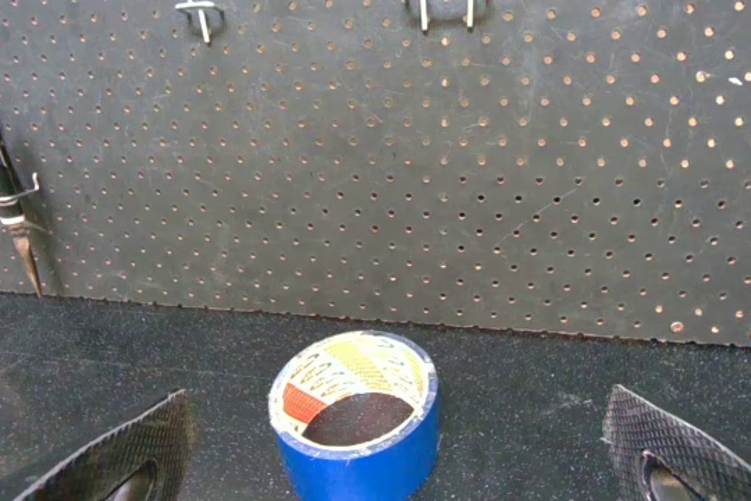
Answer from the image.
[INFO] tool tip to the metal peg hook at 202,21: 31.2 cm
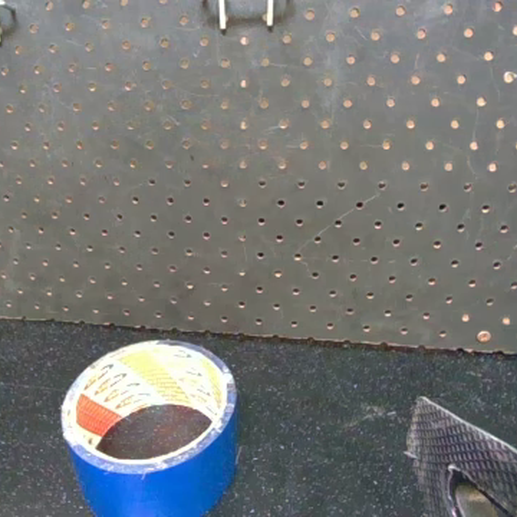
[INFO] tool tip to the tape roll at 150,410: 21.6 cm
